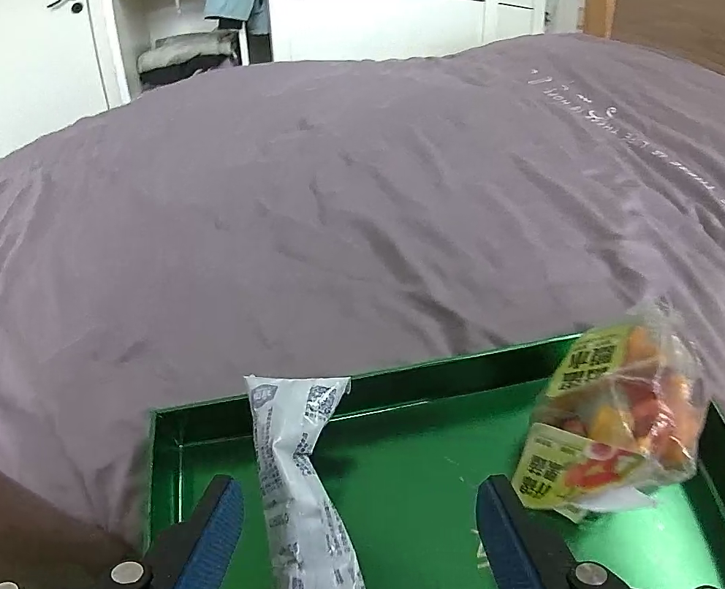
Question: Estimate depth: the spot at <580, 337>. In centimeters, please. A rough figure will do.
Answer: Maybe 21 cm.

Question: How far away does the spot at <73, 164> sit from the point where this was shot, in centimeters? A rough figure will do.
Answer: It's roughly 54 cm from the lens.

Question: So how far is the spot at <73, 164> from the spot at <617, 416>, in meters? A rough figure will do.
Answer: 0.69 m or so.

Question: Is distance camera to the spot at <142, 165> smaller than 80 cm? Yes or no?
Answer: yes

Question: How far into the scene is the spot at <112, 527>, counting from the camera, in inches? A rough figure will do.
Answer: Its depth is about 7 in.

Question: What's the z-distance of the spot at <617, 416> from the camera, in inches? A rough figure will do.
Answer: It's about 6 in away.

